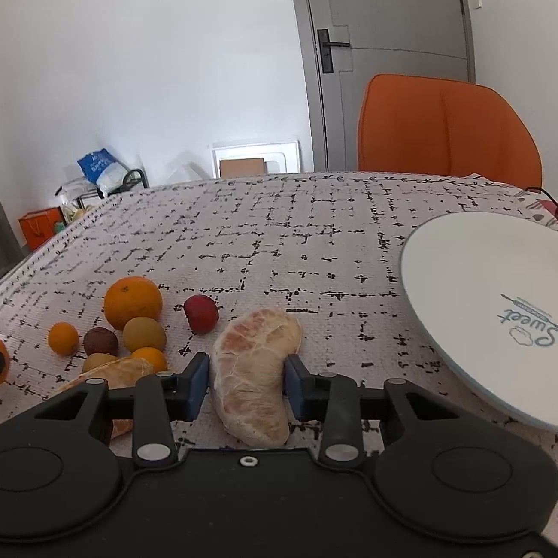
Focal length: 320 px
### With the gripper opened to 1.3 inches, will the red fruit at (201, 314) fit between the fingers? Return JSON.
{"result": true}

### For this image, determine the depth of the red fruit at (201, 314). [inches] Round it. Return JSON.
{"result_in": 8}

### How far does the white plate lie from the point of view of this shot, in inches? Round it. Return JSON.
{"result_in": 7}

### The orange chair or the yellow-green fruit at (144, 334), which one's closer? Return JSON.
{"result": "yellow-green fruit"}

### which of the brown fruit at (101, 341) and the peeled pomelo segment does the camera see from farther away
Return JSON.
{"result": "brown fruit"}

